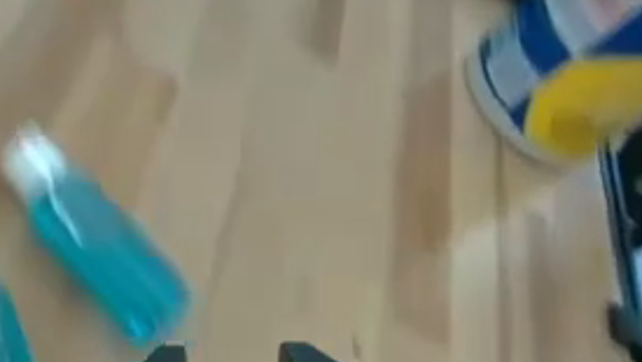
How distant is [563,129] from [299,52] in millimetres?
181

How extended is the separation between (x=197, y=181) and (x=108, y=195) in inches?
1.90

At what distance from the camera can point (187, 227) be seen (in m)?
0.33

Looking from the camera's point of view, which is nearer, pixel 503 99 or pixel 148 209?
pixel 148 209

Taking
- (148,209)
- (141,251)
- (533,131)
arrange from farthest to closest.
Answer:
(533,131), (148,209), (141,251)

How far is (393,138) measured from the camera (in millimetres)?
462

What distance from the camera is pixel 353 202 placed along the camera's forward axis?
1.340 feet

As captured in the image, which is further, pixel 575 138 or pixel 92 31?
pixel 575 138

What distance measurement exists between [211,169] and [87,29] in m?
0.09

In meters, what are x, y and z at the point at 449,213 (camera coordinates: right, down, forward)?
(0.070, 0.019, 0.454)

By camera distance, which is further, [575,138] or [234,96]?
[575,138]

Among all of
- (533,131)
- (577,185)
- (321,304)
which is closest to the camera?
(321,304)

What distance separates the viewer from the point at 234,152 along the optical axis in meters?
0.37

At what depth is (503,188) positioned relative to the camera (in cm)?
50.5

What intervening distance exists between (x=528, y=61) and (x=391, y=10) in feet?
0.32

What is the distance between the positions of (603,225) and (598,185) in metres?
0.04

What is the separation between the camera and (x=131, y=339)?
11.03 inches

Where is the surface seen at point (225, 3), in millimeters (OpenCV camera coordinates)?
(-56, -101, 434)

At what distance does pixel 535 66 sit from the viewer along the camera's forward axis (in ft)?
1.66

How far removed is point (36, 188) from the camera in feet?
0.89

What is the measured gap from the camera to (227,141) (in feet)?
1.22

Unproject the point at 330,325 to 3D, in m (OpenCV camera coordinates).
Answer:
(0.003, 0.066, 0.350)

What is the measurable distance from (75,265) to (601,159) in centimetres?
45.0
